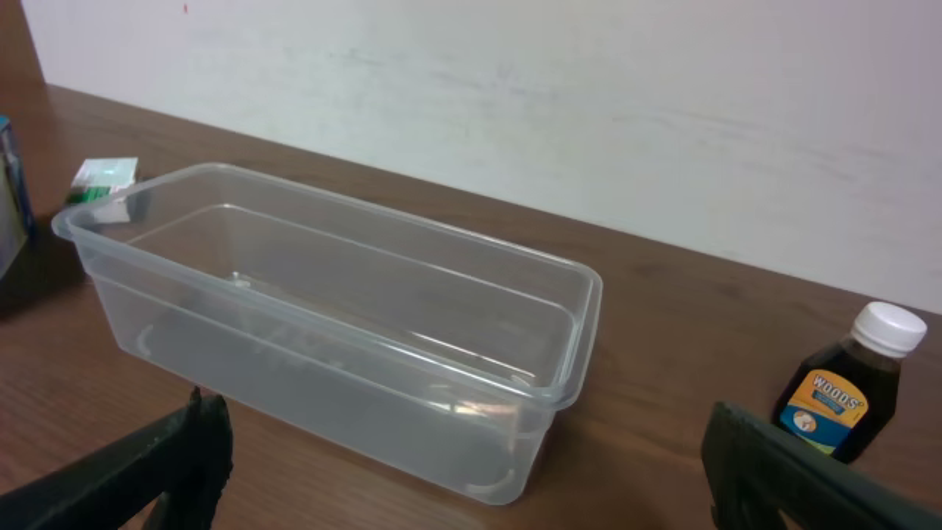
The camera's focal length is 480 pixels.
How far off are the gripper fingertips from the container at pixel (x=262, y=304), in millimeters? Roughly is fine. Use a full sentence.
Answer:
From the end effector fingertips to the container at pixel (x=262, y=304) it is 184 mm.
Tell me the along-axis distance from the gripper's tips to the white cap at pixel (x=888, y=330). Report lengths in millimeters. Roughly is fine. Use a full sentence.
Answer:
The forward distance from the fingertips along the approach axis to the white cap at pixel (x=888, y=330) is 157 mm.
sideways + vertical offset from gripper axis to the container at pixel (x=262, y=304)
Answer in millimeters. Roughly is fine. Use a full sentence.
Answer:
To line the gripper up with the container at pixel (x=262, y=304) in its own frame, it should move 106 mm to the left and 50 mm down.
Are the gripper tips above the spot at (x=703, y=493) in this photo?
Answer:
Yes.
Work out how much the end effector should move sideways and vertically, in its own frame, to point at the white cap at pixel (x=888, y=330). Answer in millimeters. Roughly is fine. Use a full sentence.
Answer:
The in-plane displacement from the gripper axis to the white cap at pixel (x=888, y=330) amounts to 237 mm to the right and 75 mm down.
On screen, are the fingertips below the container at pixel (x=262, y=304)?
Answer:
Yes.
